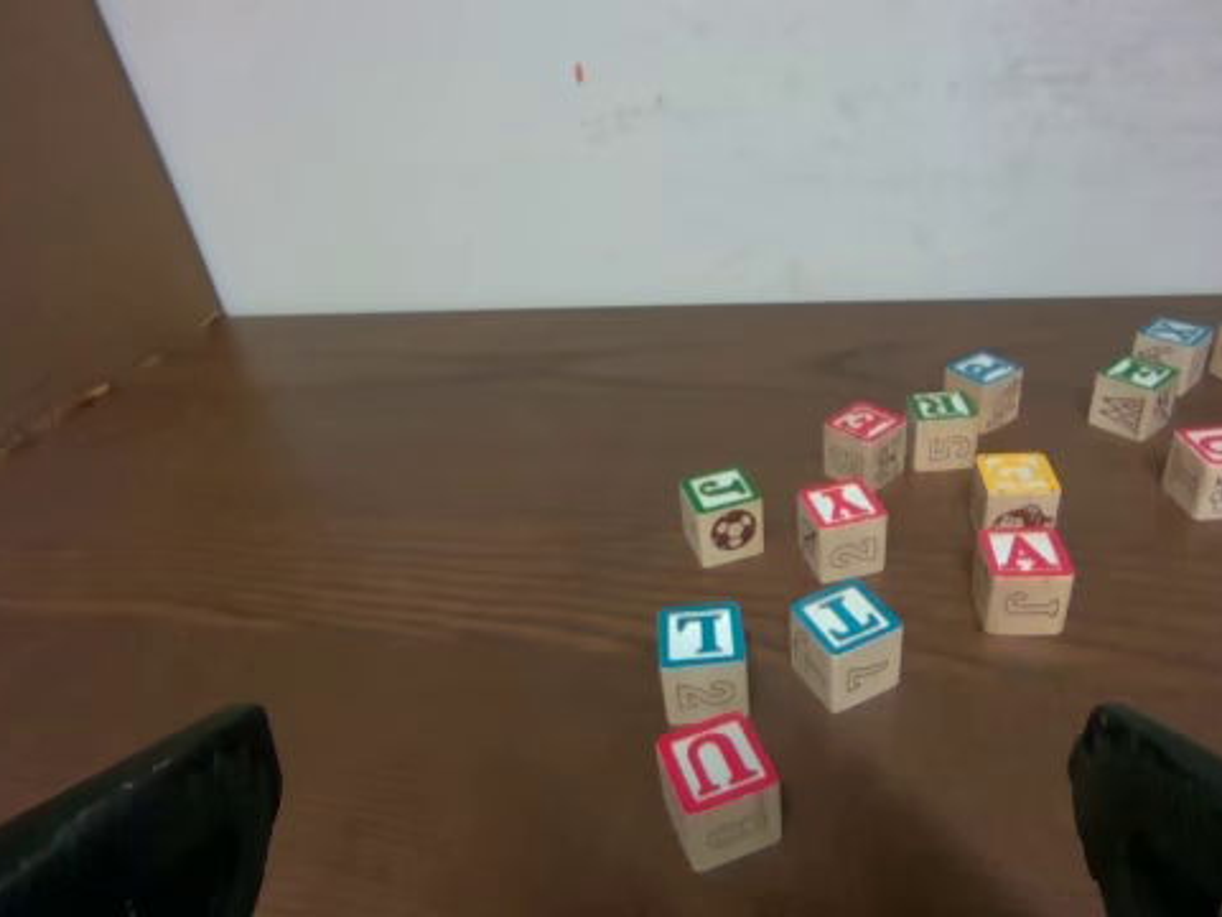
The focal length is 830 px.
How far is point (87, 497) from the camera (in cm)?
48.0
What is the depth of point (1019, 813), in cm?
25.8
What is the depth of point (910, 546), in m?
0.370
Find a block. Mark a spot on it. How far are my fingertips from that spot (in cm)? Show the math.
Where the fingertips would meet: pixel (659, 752), depth ≈ 9.5 cm
Block: pixel (721, 780), depth ≈ 24.5 cm
Forward = object depth - fingertip depth = 24.5 - 9.5 = 15.0 cm
Right of the fingertips ≈ 1.7 cm
Down from the fingertips ≈ 6.1 cm
Total distance = √(forward² + right² + down²) = √(15.0² + 1.7² + 6.1²) = 16.3 cm
